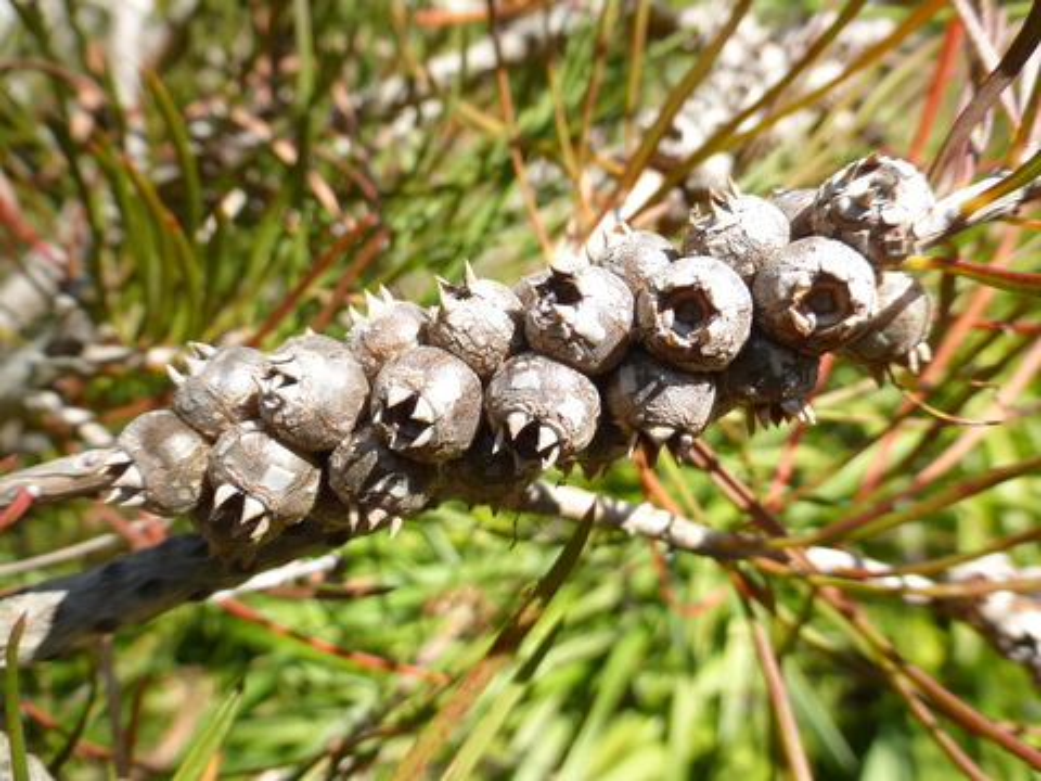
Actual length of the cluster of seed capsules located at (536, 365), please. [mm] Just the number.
53
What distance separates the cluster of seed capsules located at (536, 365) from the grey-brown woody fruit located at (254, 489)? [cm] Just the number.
1.9
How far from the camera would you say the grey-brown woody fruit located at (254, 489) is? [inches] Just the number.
3.2
